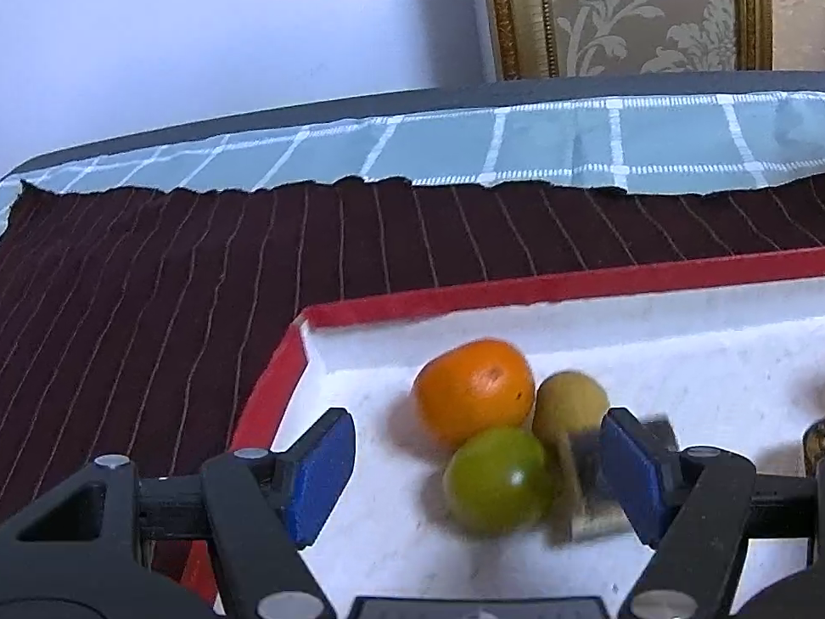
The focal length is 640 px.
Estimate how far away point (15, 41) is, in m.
0.733
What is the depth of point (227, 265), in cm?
36.1
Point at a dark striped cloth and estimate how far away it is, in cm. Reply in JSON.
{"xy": [124, 318], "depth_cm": 33.2}
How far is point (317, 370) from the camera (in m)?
0.256
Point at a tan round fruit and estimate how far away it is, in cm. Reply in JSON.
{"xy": [571, 402], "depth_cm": 19.9}
